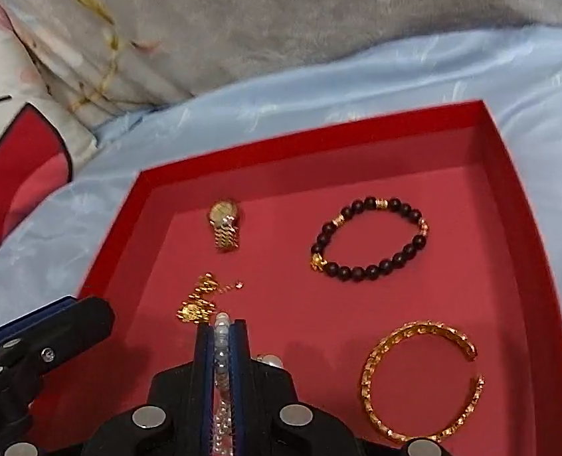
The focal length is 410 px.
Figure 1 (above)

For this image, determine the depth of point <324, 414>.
3.1 inches

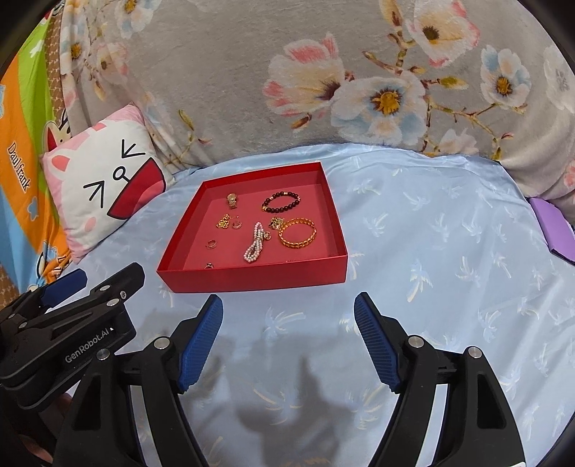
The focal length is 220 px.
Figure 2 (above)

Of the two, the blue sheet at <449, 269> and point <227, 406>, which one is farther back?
The blue sheet at <449, 269>

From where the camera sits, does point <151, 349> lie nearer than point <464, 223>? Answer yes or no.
Yes

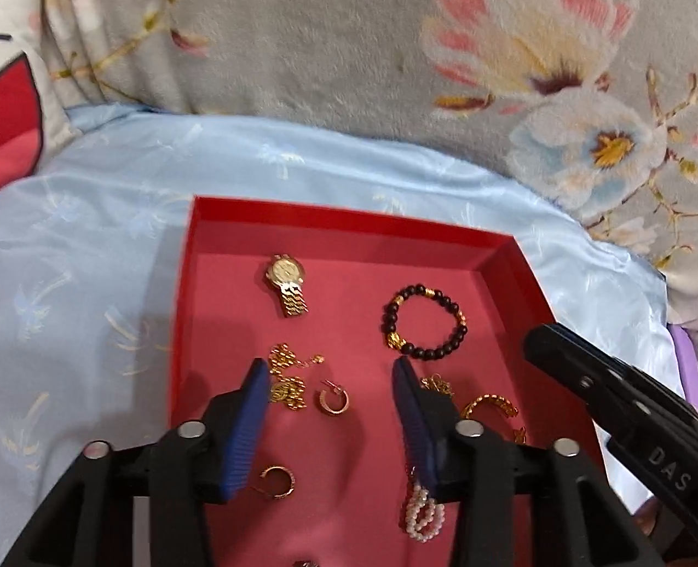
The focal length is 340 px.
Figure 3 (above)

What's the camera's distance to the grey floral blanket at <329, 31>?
8.6 inches

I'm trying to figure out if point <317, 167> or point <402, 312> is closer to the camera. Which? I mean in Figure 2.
Point <402, 312>

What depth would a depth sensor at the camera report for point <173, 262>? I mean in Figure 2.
11.5 inches

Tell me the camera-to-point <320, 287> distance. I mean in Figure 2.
10.4 inches

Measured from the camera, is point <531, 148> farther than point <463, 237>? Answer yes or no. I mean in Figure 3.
Yes

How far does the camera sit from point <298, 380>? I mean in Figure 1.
7.7 inches

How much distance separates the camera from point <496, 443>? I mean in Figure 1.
5.5 inches

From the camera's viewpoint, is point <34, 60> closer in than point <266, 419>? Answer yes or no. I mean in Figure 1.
No

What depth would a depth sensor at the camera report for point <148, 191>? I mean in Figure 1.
11.6 inches

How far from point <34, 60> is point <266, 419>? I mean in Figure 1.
22.5 inches

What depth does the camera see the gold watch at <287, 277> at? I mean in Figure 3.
7.9 inches

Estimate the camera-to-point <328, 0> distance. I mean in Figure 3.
7.6 inches

